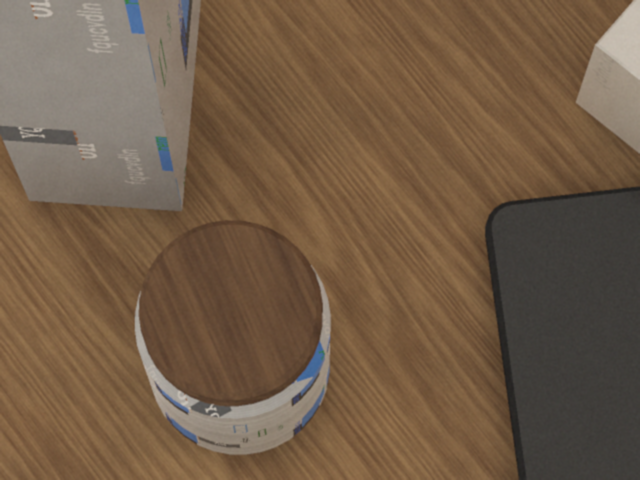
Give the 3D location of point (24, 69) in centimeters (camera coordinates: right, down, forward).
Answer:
(-8.6, -5.0, 70.8)

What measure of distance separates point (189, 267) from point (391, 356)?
0.115 m

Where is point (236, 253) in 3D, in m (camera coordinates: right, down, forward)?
(-0.026, 0.004, 0.751)

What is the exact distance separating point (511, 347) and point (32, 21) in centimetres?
24.0

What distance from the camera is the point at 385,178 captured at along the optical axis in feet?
2.807

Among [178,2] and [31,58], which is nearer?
[31,58]

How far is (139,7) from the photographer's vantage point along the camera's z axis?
25.56 inches

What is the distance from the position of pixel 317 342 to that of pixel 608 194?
14.7 centimetres

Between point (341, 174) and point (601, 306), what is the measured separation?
0.102 m

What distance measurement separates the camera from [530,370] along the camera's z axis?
83.0 cm

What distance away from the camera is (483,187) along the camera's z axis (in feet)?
2.804

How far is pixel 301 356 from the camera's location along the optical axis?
0.743 m

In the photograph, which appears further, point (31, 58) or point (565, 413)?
point (565, 413)

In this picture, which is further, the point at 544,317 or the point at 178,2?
the point at 544,317

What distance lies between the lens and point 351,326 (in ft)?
2.763

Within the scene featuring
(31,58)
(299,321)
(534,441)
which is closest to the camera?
(31,58)

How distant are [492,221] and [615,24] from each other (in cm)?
8.6

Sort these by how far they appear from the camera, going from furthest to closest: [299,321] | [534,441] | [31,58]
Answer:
[534,441] → [299,321] → [31,58]

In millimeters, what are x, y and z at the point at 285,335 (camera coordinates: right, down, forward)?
(-11, 29, 744)

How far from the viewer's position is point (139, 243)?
85.0 centimetres

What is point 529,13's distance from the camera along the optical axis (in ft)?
2.857

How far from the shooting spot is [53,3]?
65.1cm

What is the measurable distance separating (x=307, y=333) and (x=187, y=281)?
0.133 ft
